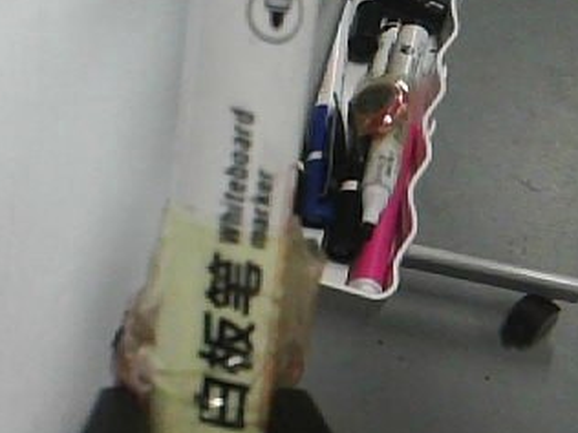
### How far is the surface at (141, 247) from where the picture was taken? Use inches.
9.3 inches

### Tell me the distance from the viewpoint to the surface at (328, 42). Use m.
0.299 metres

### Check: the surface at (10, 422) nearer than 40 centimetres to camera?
yes

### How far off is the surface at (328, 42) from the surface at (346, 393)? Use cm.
90.4 centimetres

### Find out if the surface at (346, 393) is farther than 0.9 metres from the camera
yes

